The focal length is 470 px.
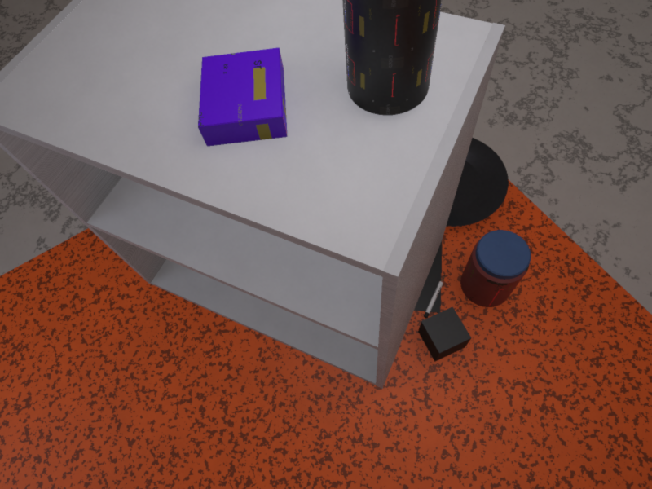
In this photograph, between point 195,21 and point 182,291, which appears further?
point 182,291

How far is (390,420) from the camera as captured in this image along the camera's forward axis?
741mm

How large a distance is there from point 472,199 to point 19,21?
245.0 centimetres

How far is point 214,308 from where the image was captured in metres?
0.840

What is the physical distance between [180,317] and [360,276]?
1.339 feet

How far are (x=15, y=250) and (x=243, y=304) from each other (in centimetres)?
126.6

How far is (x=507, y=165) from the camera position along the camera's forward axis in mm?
1658

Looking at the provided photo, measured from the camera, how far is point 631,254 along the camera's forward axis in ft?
4.814

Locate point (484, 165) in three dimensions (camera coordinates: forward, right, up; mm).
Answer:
(936, 318, 159)

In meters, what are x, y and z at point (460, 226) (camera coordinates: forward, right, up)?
(0.890, 0.257, 0.035)

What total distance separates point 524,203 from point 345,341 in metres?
0.439

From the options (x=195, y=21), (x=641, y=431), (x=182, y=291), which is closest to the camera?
(x=195, y=21)

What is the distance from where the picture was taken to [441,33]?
47.4cm

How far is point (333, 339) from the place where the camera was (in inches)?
31.32

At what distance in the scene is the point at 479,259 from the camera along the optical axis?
2.337 ft

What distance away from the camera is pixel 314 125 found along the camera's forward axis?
0.433 m

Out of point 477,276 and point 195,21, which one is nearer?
point 195,21
